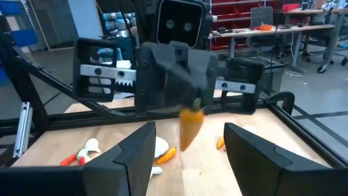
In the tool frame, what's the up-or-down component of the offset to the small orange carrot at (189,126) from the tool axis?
0.2 centimetres up.
